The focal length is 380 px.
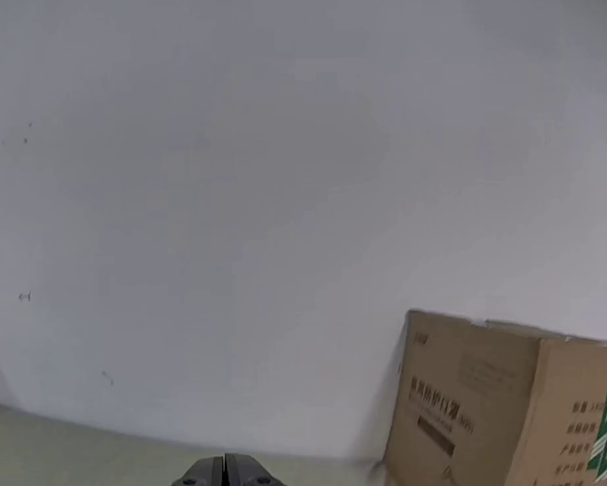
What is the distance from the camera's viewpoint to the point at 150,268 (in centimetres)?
106.6

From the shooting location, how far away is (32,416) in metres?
0.900

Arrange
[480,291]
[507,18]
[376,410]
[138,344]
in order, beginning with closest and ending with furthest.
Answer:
1. [138,344]
2. [376,410]
3. [480,291]
4. [507,18]

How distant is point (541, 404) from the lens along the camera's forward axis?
21.45 inches

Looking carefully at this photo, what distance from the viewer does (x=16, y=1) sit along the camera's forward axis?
109.1cm

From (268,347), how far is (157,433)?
1.499 feet

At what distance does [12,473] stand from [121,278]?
25.63 inches

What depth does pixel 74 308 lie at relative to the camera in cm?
101.7

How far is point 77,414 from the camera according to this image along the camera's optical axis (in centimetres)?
97.5

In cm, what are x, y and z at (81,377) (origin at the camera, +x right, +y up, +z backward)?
(-69.9, -42.1, -99.4)

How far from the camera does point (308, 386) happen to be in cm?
109.4

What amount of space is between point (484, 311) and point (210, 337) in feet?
2.986

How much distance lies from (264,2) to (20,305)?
136.6 centimetres

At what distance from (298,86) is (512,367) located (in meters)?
1.002

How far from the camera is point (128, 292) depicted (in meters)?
1.049

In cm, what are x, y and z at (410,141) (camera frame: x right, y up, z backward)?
(35.9, 33.9, -120.9)

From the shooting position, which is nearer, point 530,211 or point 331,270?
point 331,270

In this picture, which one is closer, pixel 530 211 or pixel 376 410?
pixel 376 410

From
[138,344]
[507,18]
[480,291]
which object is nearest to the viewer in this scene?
[138,344]

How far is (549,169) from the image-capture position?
1274 millimetres

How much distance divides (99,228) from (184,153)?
35.6 centimetres

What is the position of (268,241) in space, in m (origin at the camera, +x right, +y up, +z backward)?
(-0.105, 0.005, -1.121)

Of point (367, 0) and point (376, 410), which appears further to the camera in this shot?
point (367, 0)
